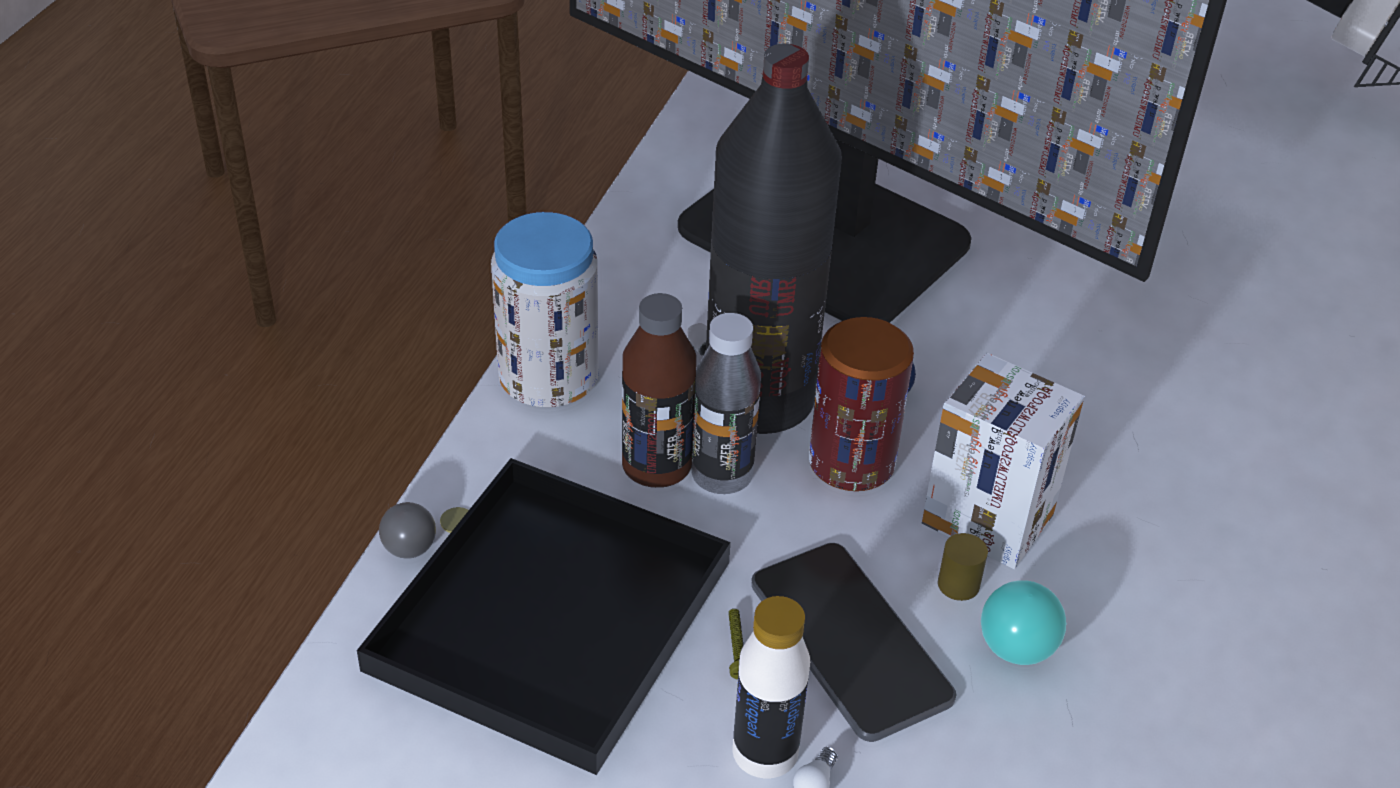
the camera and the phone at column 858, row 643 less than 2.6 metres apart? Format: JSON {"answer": true}
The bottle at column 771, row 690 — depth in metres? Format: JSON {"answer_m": 1.02}
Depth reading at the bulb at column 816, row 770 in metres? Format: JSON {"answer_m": 1.06}
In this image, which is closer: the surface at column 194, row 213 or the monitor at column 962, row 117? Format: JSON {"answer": "monitor at column 962, row 117"}
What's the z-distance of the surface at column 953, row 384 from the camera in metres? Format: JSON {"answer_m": 1.36}
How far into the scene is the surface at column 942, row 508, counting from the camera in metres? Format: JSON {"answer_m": 1.22}
